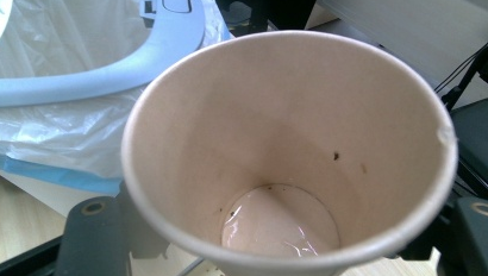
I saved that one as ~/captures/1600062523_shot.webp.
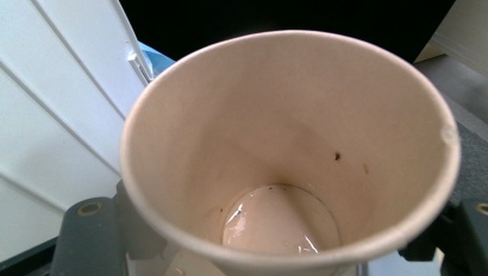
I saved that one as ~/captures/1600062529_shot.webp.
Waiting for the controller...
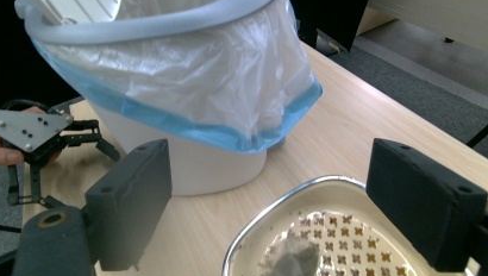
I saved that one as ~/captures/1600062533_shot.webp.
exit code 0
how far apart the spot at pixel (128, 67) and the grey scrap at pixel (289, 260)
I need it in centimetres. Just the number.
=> 18.5
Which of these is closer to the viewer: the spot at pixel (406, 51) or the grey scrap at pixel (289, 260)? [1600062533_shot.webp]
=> grey scrap at pixel (289, 260)
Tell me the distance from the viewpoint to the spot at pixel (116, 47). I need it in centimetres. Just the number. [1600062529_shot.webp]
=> 16.0
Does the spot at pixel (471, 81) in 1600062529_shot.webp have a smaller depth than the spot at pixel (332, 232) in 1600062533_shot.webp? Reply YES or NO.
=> NO
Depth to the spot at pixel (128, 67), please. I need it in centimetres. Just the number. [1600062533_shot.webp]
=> 18.2
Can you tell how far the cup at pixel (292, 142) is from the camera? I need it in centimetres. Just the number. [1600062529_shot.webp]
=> 14.6
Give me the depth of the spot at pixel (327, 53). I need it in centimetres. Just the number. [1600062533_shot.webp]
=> 170.6
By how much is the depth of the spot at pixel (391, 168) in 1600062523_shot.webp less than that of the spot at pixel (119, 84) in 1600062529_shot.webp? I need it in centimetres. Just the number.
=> 7.7
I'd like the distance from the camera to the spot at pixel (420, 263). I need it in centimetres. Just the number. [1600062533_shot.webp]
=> 18.9
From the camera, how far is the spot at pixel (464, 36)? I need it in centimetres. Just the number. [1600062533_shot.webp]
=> 125.9
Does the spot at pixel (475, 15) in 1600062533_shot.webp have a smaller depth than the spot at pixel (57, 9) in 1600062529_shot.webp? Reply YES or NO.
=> NO
